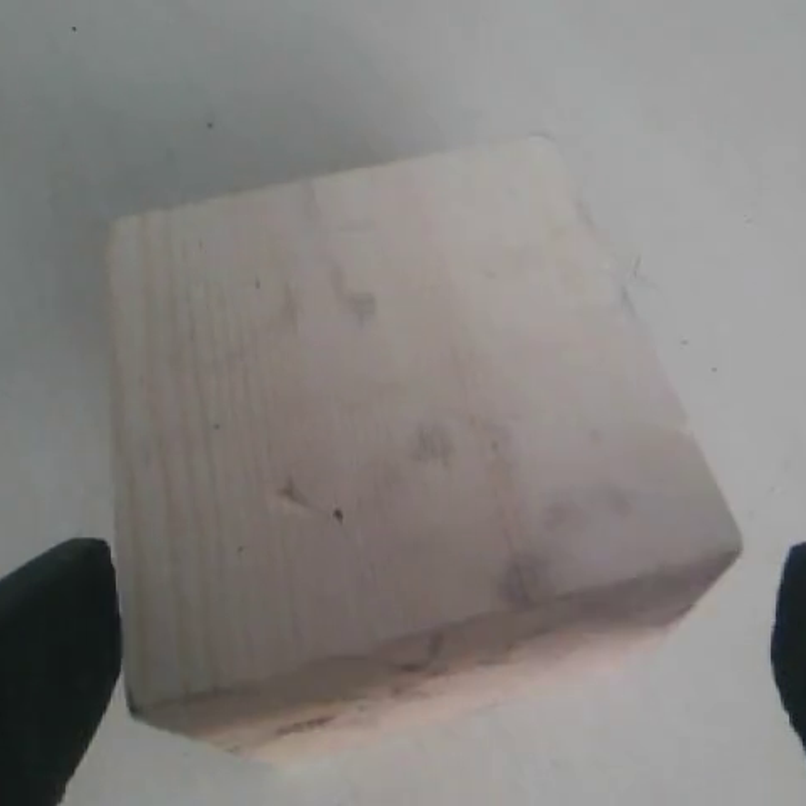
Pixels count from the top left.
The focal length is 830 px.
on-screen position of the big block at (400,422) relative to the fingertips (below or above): above
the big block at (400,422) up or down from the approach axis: up
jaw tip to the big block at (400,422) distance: 2.5 cm
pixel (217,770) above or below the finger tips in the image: below
